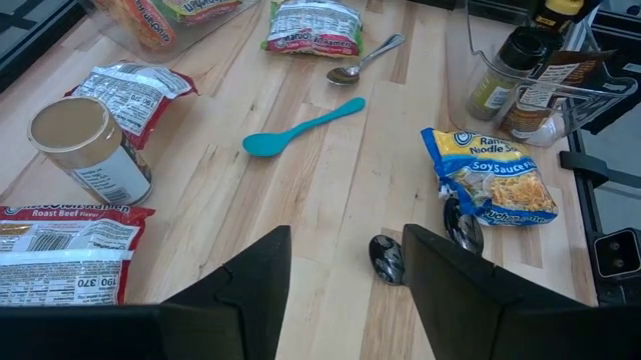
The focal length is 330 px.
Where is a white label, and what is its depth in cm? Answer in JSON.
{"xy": [114, 178], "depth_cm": 28.9}
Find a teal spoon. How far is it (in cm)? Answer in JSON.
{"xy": [265, 144], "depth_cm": 38.5}
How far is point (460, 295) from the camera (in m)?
0.071
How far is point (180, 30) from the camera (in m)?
0.444
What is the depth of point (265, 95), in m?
0.434
